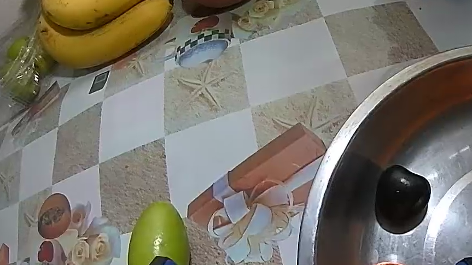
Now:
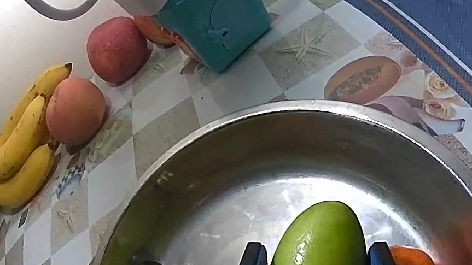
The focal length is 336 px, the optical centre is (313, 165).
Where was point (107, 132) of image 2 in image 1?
[270, 3]
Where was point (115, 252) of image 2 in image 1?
[358, 149]
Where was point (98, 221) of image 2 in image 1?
[270, 103]
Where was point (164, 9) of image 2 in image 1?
out of view
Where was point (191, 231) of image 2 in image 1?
[438, 143]
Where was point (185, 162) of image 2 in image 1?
[458, 71]
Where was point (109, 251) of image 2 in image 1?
[352, 146]
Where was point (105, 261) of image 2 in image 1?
[346, 157]
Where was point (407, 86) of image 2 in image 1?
out of view
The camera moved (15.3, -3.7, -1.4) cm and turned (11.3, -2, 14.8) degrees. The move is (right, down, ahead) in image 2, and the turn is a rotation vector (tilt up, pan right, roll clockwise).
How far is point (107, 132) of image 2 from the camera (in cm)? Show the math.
Match in image 1: (270, 3)
Lens distortion: too large to triangulate
Depth ≈ 29.0 cm
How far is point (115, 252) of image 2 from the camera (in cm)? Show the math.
Match in image 1: (358, 149)
Lens distortion: too large to triangulate
Depth ≈ 17.8 cm
